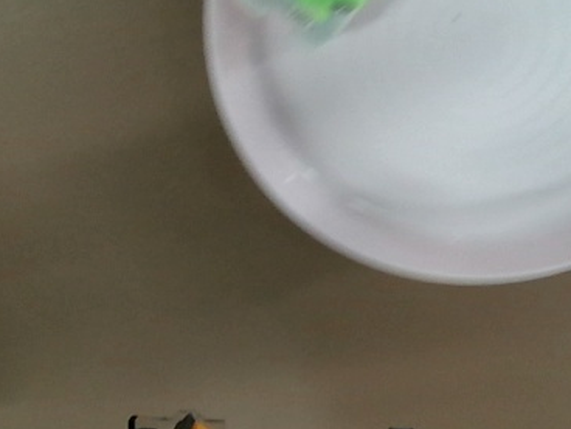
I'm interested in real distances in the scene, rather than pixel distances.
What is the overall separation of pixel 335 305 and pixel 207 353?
0.277 ft

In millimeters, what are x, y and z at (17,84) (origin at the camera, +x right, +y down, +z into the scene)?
(-115, -56, 260)

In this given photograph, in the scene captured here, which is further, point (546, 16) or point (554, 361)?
point (554, 361)

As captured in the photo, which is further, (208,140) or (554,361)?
(554,361)

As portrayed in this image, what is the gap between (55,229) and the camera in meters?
0.302

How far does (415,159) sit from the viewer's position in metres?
0.239

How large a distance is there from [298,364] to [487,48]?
0.187 m

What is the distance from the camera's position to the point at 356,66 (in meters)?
0.225

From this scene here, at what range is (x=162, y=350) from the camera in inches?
13.22

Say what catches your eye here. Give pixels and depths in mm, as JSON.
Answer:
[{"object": "plate", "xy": [537, 108], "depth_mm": 218}]

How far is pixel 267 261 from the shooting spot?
0.286 metres

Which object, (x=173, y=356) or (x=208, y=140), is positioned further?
(x=173, y=356)

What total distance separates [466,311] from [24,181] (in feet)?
0.718

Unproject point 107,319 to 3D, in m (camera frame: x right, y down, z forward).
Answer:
(-0.098, 0.058, 0.331)

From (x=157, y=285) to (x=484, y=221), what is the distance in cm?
16.4

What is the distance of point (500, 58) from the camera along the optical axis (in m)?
0.213

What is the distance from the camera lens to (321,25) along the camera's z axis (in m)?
0.196

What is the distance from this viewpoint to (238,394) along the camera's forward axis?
0.343 meters
